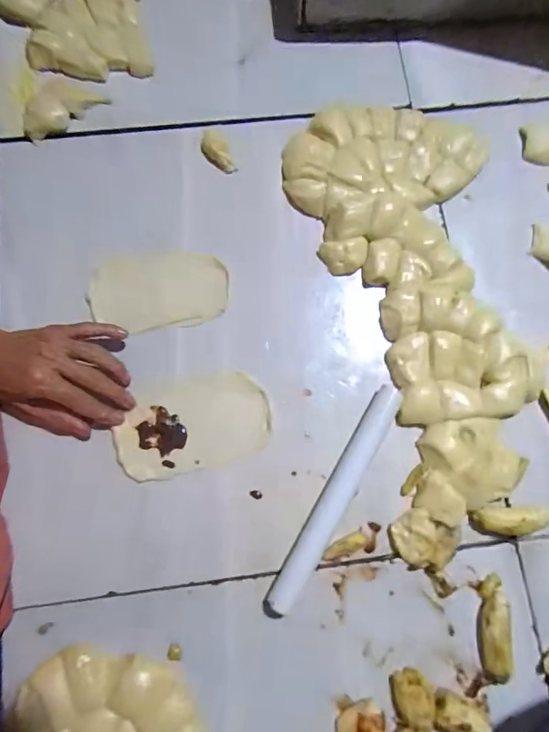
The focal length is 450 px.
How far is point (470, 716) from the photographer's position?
386mm

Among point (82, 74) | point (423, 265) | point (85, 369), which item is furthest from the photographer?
point (82, 74)

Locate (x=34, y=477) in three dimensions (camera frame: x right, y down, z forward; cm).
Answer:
(-23.1, 10.8, 43.0)

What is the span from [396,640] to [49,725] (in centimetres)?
31.4

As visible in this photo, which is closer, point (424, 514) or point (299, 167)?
point (424, 514)

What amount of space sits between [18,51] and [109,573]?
598mm

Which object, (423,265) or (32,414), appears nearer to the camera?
(32,414)

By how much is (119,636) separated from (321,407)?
0.941 feet

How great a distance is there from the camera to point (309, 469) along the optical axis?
45.0 centimetres

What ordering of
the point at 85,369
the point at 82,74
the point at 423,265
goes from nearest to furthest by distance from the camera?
1. the point at 85,369
2. the point at 423,265
3. the point at 82,74

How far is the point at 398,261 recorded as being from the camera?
0.480 m

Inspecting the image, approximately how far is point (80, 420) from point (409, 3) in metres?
0.607

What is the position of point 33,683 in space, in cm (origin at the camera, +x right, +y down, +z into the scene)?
(-21.1, 27.8, 39.1)

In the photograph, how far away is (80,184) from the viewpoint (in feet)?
1.704

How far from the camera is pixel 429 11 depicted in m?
0.542

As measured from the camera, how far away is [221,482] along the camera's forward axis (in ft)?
1.464

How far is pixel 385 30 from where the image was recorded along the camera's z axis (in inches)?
23.96

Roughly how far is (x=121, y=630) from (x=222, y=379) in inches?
10.00

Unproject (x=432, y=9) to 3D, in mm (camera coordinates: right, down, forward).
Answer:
(191, -431, 541)

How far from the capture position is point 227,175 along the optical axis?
0.516 m

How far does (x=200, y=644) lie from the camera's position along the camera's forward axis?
1.368 feet

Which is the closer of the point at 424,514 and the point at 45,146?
the point at 424,514

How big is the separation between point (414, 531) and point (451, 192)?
0.375 meters
